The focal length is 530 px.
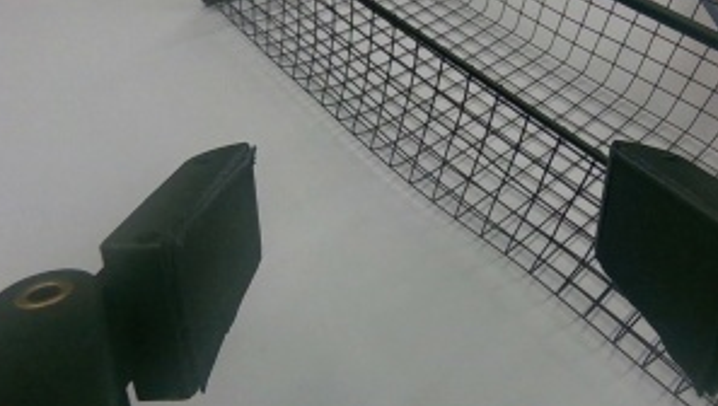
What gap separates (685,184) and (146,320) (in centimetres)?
8.6

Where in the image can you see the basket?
[513,83]

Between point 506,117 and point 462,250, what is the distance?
0.091 m

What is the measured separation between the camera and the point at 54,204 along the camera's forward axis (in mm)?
230

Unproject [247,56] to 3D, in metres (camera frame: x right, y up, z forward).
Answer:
(-0.063, 0.083, 0.301)

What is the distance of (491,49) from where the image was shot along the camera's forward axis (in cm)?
31.3

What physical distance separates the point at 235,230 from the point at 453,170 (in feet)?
0.480

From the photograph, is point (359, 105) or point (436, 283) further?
point (359, 105)

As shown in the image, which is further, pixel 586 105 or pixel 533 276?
pixel 586 105

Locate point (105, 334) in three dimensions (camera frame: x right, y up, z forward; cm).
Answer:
(-3.0, -1.6, 6.4)

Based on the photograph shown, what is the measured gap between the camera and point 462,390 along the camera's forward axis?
0.180 m

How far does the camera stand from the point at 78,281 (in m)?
0.073

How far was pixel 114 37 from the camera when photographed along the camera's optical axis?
309 millimetres

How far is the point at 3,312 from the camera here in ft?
0.223

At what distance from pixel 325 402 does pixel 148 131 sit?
6.22 inches

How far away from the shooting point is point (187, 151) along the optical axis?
25.2 centimetres

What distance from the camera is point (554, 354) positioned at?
18.9 cm
